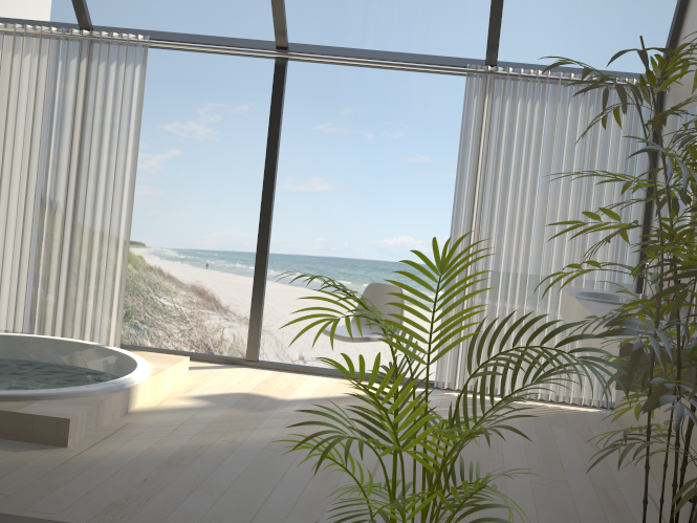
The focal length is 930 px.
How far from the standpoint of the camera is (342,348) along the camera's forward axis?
16.6m

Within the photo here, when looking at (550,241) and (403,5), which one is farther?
(403,5)

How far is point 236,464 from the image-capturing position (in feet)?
13.4

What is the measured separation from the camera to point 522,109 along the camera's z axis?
19.0 ft

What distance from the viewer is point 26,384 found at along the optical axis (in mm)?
5109

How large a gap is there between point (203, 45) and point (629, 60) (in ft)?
36.1

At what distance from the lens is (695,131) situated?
2247 mm

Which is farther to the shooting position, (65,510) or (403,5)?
(403,5)

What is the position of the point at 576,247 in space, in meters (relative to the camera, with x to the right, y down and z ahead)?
(1.44, -0.09, 5.79)

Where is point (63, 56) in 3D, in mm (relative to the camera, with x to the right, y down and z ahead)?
(-1880, -1359, 6184)

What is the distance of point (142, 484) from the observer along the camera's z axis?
3.71 metres

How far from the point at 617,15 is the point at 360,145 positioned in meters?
4.93

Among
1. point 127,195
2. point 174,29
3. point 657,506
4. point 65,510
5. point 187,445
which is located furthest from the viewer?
point 174,29

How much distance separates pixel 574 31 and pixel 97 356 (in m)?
12.1

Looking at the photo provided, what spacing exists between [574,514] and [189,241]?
42.3ft

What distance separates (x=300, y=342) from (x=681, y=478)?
14.4 m

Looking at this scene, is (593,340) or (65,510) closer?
(65,510)

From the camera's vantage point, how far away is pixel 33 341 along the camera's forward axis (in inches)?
226

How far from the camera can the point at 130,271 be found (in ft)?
51.9

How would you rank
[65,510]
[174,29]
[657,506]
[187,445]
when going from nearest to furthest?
[65,510] → [657,506] → [187,445] → [174,29]

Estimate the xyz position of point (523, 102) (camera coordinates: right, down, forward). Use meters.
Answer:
(1.11, -1.01, 5.78)

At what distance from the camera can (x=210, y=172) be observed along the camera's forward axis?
1605 cm

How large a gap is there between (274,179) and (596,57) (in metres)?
10.8
